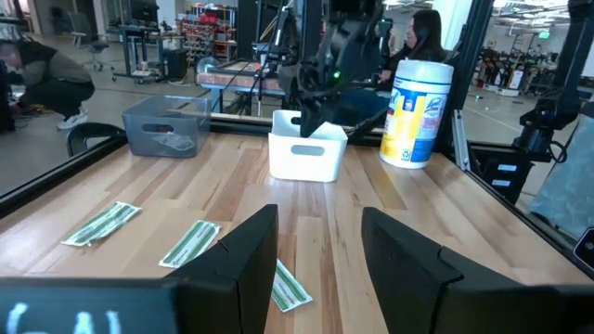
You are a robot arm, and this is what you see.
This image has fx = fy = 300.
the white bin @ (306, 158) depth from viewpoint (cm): 52.2
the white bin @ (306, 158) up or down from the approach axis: down
